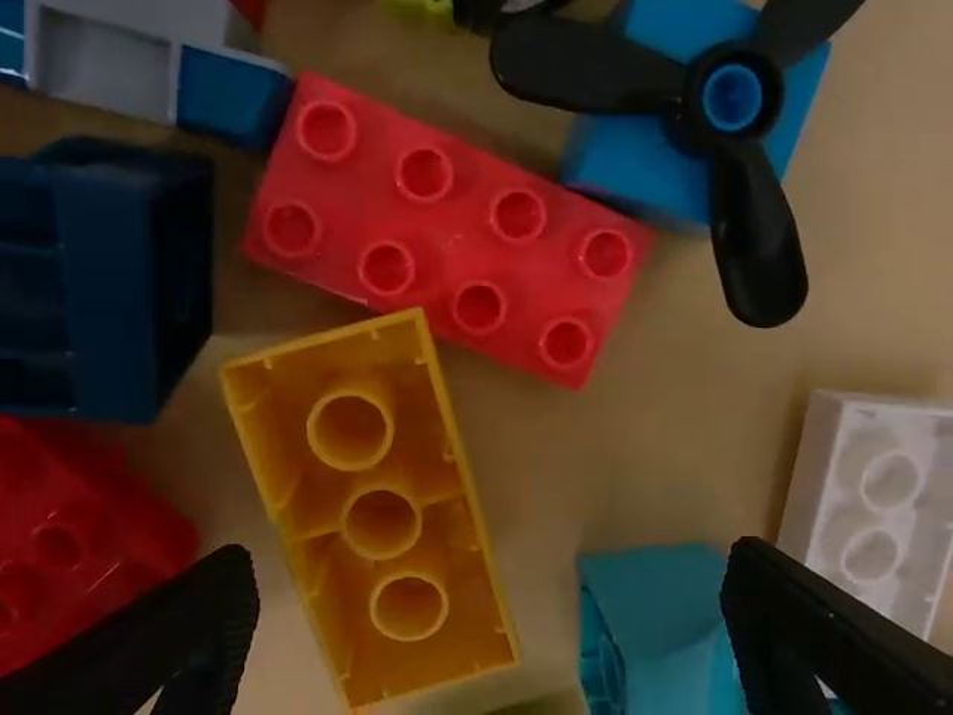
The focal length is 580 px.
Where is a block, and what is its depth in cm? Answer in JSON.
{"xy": [343, 416], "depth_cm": 9.6}
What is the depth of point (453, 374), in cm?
11.6
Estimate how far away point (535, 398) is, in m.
0.12
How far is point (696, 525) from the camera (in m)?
0.13
